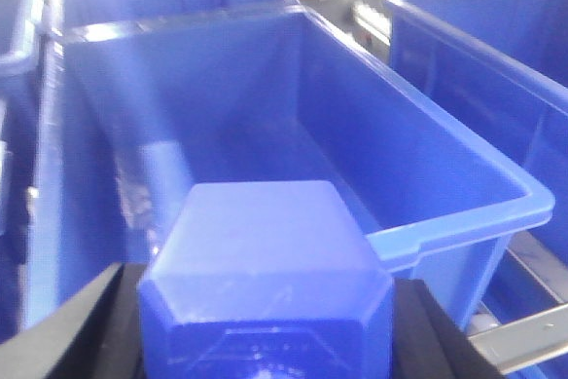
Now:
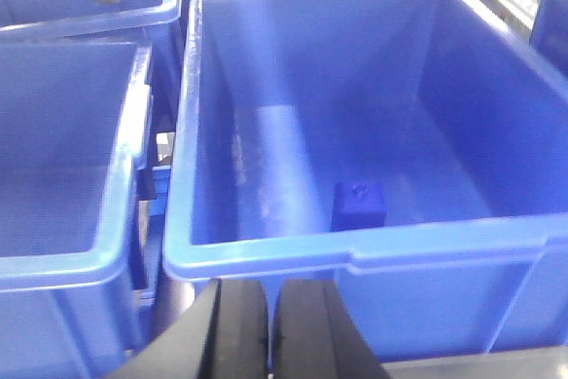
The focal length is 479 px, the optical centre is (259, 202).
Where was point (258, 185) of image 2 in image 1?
[148, 229]
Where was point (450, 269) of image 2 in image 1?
hidden
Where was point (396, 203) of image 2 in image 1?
hidden
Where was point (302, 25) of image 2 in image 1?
[174, 61]
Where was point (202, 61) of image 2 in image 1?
[66, 108]
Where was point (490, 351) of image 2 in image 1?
hidden
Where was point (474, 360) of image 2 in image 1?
hidden
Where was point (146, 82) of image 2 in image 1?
[0, 137]
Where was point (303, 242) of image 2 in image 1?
hidden
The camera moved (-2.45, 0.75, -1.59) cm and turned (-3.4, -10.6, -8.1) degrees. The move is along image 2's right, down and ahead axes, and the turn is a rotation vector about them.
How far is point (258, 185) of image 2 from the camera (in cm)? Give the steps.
Same point in image 1: (148, 229)
Lens distortion: small
Corrected for the turn = (148, 229) rotated by (3.4, 10.6, 8.1) degrees = (238, 191)
Shift in x = 238 − 258 = -20 px
Pixels from centre = 238 − 259 = -21 px
Depth = (focal length × move right − pixels from centre × move ahead) ÷ shift = (479 × (-2.45) − (-21) × (-1.59)) ÷ (-20) = (-1173.55 − 33.39) ÷ (-20) = -1206.94 ÷ (-20) = 60.3 cm
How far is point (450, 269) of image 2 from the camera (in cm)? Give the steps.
Same point in image 1: hidden, so can't triangulate
Depth by eye ≈ 32.6 cm
